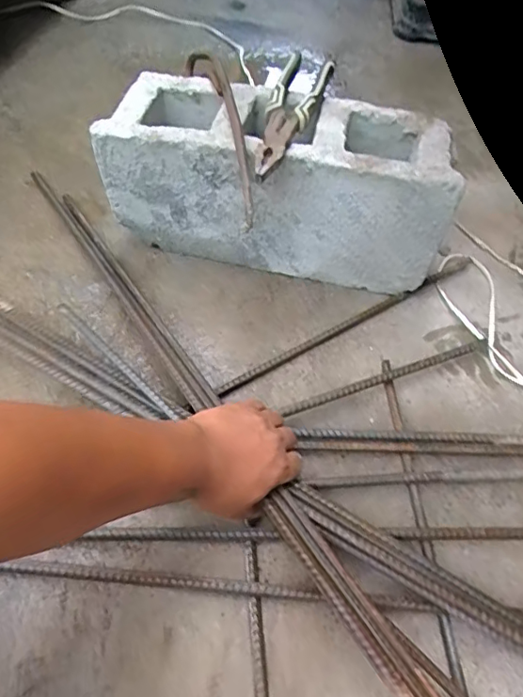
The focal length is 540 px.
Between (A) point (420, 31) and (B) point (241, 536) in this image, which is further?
(A) point (420, 31)

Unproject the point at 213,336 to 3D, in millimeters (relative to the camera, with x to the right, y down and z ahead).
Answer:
(-58, -15, 662)

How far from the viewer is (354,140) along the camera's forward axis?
63.9 cm

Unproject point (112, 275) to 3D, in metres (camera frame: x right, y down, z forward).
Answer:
(-0.187, -0.092, 0.676)

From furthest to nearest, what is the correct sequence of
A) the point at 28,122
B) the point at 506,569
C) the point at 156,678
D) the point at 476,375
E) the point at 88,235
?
the point at 28,122, the point at 88,235, the point at 476,375, the point at 506,569, the point at 156,678

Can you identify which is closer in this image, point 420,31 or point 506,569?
point 506,569

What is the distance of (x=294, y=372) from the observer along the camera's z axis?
0.634 m

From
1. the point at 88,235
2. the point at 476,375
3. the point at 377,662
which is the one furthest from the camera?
the point at 88,235

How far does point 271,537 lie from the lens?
0.519 m

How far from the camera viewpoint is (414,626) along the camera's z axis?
1.627ft

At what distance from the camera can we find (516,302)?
716 millimetres

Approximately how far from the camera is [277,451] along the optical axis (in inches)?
18.85

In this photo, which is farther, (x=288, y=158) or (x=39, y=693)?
(x=288, y=158)

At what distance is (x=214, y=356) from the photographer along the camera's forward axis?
647 millimetres

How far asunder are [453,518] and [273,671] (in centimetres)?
22.9

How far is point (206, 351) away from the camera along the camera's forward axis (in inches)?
25.62

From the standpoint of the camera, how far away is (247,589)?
1.582 ft

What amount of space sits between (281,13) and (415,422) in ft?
3.148

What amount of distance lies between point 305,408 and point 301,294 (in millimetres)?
177

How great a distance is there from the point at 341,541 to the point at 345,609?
0.215 feet

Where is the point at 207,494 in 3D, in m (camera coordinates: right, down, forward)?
(-0.043, 0.115, 0.430)

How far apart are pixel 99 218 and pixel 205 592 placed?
527 millimetres

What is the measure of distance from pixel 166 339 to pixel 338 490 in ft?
0.815
